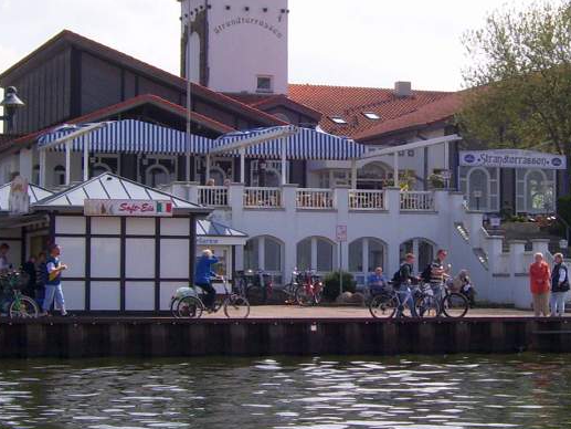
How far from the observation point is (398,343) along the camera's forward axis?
35.1m

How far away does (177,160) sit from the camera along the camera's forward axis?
56.8m

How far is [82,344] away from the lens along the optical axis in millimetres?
33014

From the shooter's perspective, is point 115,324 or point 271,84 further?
point 271,84

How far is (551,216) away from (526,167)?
18.8 feet

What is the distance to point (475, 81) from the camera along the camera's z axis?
57.1 m

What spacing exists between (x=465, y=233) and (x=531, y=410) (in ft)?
92.8

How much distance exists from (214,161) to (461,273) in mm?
14456

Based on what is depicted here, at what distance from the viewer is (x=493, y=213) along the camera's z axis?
56202 millimetres

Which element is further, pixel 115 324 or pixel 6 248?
pixel 6 248

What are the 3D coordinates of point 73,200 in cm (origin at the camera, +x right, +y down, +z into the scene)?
(-480, -32, 3641)

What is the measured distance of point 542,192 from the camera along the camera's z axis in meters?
58.7

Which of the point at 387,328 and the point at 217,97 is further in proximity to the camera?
the point at 217,97

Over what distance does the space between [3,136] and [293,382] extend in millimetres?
44453

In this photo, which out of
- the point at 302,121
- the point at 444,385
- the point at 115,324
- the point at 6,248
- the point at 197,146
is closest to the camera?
the point at 444,385

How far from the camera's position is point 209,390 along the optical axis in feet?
82.4

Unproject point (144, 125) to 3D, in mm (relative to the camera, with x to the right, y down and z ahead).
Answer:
(-4796, -3024, 54379)

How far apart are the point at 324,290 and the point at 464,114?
13.1 meters

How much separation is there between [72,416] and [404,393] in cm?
614

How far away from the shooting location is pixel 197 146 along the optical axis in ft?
177

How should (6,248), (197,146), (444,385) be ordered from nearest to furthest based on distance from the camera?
(444,385) → (6,248) → (197,146)

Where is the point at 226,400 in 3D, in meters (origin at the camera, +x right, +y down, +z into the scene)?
(-0.85, 2.70, 23.37)

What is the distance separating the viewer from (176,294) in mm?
36259
